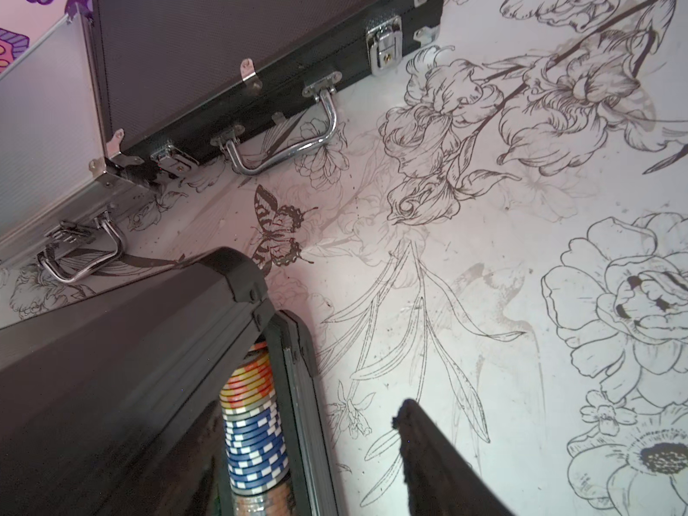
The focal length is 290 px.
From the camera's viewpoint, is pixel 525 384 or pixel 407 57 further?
pixel 407 57

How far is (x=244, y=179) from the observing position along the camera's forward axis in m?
0.273

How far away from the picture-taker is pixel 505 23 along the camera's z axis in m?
0.240

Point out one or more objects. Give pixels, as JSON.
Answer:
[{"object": "large case", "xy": [84, 379]}]

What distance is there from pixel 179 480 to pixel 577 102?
0.967 feet

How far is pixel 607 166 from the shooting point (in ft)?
0.698

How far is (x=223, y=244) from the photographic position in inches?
10.59

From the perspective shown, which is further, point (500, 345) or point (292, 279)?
point (292, 279)

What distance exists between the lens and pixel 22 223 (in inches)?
9.82

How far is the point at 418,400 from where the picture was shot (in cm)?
21.7

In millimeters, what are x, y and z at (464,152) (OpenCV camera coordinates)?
(90, -76, 233)

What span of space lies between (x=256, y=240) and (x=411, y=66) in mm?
194

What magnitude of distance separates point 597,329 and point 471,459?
0.111m

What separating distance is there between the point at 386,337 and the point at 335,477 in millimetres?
106

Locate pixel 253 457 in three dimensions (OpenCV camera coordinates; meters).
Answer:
(-0.055, 0.111, 0.169)

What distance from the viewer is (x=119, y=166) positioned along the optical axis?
0.246 meters

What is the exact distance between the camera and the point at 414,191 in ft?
0.778

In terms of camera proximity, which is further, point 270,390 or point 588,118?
point 588,118
